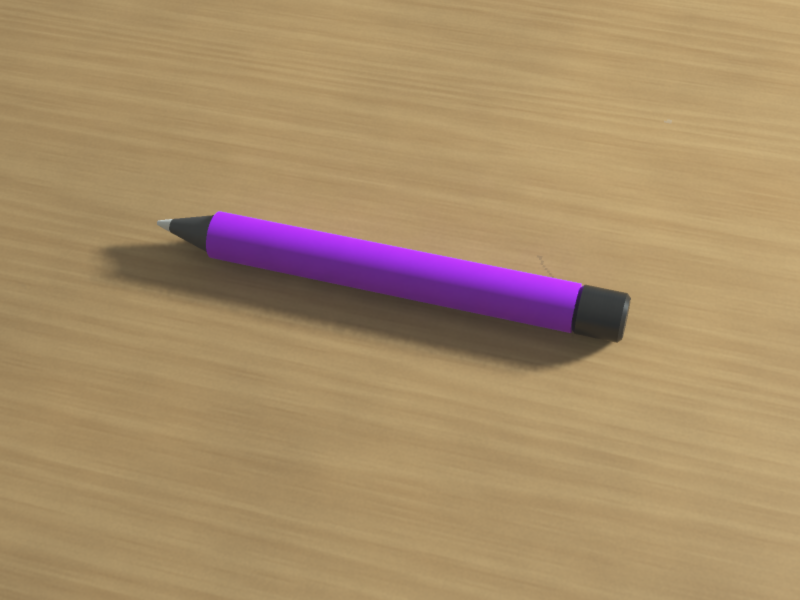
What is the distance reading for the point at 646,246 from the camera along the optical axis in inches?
12.83

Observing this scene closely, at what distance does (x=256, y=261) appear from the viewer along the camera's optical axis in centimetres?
32.2

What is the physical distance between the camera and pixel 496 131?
0.353 m

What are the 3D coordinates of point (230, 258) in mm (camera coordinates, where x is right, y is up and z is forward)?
(-44, 11, 324)

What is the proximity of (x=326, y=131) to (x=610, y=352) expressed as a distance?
0.351 ft

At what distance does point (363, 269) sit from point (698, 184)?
9.6 centimetres

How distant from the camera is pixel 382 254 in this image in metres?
0.313

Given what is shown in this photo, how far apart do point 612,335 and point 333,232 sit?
0.266ft

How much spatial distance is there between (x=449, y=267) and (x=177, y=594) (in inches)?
3.99

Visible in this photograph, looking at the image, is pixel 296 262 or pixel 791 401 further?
pixel 296 262

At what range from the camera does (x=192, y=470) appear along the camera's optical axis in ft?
0.967

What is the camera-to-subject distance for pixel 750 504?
282 millimetres

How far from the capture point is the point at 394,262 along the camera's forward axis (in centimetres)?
31.2

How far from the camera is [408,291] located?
31.2 cm

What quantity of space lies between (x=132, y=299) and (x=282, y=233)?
0.044 metres

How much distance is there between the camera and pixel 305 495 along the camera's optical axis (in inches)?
11.39

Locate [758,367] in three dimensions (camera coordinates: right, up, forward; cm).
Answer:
(8.7, -1.6, 30.2)

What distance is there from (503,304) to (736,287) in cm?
6.1

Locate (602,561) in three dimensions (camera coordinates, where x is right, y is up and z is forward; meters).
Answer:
(0.045, -0.058, 0.276)
